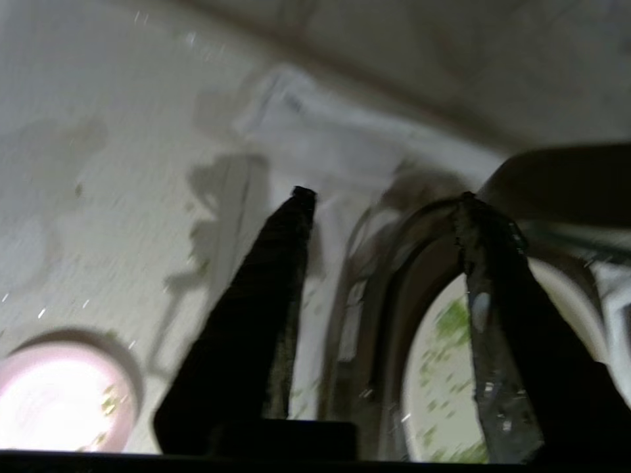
Judging by eye, pixel (345, 198) is 49.7 cm from the camera.
Pixel (21, 219) has a depth from the camera of 37.5 cm.
The scene depth at pixel (405, 307) is 32.9 cm.
Pixel (111, 291) lies at roughly 38.9 cm from the camera.
The direct distance between pixel (111, 291) and pixel (416, 346) works out to 26.9 cm.
The distance between the lens and pixel (416, 346) is 32.0 cm.
Relative to the camera, pixel (303, 117) sits at a depth of 50.0 cm.
Measured from the camera, pixel (9, 221) is 37.1 cm away.
